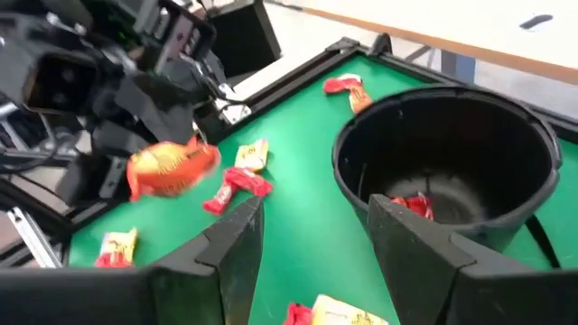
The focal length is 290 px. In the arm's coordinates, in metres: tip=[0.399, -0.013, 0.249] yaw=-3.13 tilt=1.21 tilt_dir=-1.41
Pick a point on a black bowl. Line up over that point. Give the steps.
Black bowl: pixel (451, 154)
Spot straight below the gripper: below the image
Error right in the image: about 0.117 m
Error up in the image: about 0.193 m
Image right, in the arm's axes = (cos(yaw), sin(yaw)) = (cos(-3.13), sin(-3.13)) = (-1.000, -0.012)
Image up, in the arm's axes = (-sin(yaw), cos(yaw)) = (0.012, -1.000)
Move = error right * image right + error up * image up = 0.117 * (-1.000, -0.012) + 0.193 * (0.012, -1.000) = (-0.115, -0.194) m
Target = tip + move = (0.399, -0.013) + (-0.115, -0.194) = (0.284, -0.207) m
Length of the move = sqrt((-0.115)^2 + (-0.194)^2) = 0.226 m
Lined up before moving (within 0.02 m)? 0.226 >= 0.02, so no
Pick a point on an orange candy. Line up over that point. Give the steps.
Orange candy: pixel (171, 167)
Spot straight below the gripper: below the image
Error right in the image: about -0.082 m
Error up in the image: about 0.051 m
Image right, in the arm's axes = (cos(yaw), sin(yaw)) = (cos(-3.13), sin(-3.13)) = (-1.000, -0.012)
Image up, in the arm's axes = (-sin(yaw), cos(yaw)) = (0.012, -1.000)
Move = error right * image right + error up * image up = -0.082 * (-1.000, -0.012) + 0.051 * (0.012, -1.000) = (0.083, -0.050) m
Target = tip + move = (0.399, -0.013) + (0.083, -0.050) = (0.482, -0.063) m
Length of the move = sqrt(0.083^2 + (-0.050)^2) = 0.097 m
Lined up before moving (within 0.02 m)? 0.097 >= 0.02, so no
